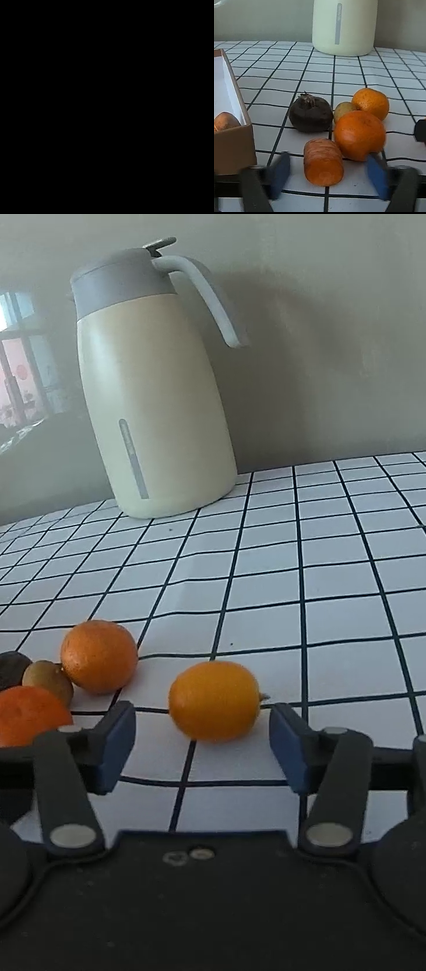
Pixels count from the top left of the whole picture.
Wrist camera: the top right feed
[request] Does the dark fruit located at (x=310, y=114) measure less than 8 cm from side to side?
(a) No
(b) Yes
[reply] b
